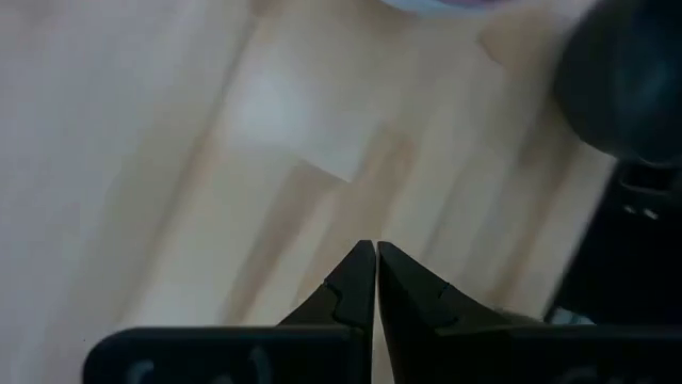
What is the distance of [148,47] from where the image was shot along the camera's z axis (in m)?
0.184

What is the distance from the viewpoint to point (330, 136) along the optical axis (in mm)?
233

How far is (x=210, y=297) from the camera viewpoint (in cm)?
22.3

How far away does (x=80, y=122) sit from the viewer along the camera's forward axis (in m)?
0.179

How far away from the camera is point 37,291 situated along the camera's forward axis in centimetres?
18.6

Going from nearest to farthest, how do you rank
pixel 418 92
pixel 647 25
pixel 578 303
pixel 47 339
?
pixel 47 339 < pixel 418 92 < pixel 647 25 < pixel 578 303

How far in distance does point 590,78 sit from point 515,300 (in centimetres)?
21.1

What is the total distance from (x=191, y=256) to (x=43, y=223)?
7.6 centimetres

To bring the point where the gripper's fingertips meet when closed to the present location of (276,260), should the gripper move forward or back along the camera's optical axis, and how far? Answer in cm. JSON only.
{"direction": "forward", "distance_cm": 12.6}

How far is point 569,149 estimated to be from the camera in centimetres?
32.9

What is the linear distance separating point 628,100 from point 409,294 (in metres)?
0.356

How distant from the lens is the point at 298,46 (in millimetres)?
214

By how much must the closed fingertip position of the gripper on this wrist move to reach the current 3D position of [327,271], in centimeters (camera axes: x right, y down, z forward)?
(-2.2, 3.6, 14.3)

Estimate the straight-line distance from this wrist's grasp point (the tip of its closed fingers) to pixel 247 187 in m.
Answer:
0.133

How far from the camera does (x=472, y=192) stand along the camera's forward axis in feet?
0.958

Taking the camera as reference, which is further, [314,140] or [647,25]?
[647,25]

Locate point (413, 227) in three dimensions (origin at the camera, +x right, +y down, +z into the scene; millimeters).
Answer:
(56, 25, 275)

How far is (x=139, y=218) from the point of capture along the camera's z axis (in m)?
0.198

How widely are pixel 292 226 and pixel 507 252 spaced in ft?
0.692

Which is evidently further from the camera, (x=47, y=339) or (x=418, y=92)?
(x=418, y=92)

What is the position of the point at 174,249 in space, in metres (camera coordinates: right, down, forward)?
(-0.103, 0.032, 0.209)

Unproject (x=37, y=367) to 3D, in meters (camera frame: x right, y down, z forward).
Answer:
(-0.173, 0.097, 0.193)

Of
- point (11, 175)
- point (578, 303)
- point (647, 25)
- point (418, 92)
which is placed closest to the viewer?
point (11, 175)

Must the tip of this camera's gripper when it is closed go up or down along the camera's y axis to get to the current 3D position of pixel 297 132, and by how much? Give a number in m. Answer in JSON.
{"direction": "up", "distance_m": 0.060}

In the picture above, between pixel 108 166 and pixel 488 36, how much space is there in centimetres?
27.7

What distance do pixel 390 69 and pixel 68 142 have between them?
19.7cm

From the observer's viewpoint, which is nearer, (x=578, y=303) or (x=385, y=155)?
(x=385, y=155)
